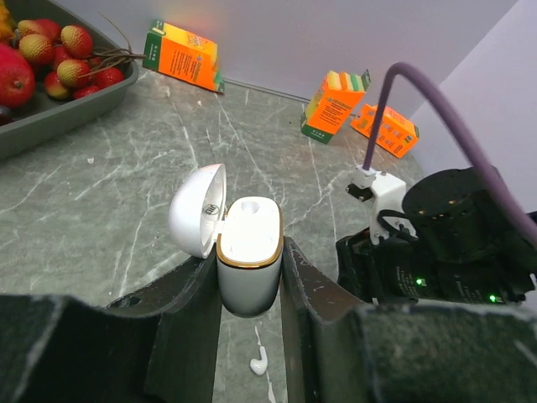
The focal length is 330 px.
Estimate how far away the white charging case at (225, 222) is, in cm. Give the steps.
Physical size ≈ 5.0 cm
Edge pixels: (190, 176), (277, 289)
Size in the image = √((277 − 190)² + (289 − 176)²) = 143 px
Depth = focal length × physical size ÷ size in the image = 330 × 5.0 ÷ 143 = 11.5 cm
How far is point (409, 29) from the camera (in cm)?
74.4
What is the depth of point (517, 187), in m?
0.718
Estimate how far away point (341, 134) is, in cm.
78.9
